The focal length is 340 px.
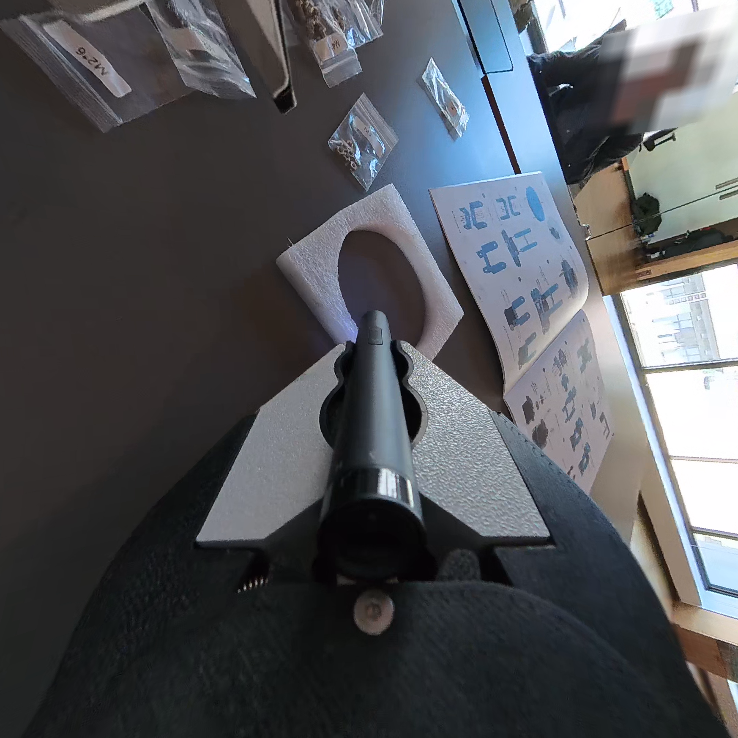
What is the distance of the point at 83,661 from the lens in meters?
0.049

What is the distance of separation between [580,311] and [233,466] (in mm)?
552

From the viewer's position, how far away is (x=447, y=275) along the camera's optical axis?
0.991ft

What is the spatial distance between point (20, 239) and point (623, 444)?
74.1cm

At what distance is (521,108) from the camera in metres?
0.454

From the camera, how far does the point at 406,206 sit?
277mm

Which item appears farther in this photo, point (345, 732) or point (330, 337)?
point (330, 337)

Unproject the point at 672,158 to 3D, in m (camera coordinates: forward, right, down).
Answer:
(2.522, 2.301, -1.588)

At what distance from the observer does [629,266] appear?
2648 millimetres

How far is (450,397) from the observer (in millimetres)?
99

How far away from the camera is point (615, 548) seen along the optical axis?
0.060 metres

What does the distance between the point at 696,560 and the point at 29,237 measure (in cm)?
663.8

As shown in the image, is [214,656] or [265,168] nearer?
[214,656]

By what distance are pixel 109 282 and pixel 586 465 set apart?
532mm

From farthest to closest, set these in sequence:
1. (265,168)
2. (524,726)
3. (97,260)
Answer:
(265,168) > (97,260) > (524,726)

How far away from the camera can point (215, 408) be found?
0.167 metres

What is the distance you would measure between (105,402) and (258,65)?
0.131 metres

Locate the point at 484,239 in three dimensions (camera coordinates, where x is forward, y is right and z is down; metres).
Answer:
(0.346, 0.119, -0.132)

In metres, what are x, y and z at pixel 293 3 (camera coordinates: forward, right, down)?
(0.225, -0.047, -0.235)

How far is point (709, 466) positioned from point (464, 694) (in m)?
5.219

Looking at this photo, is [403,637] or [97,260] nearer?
[403,637]

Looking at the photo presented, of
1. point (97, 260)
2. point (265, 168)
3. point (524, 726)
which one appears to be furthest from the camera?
point (265, 168)

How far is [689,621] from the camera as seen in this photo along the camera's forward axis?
428.2 centimetres
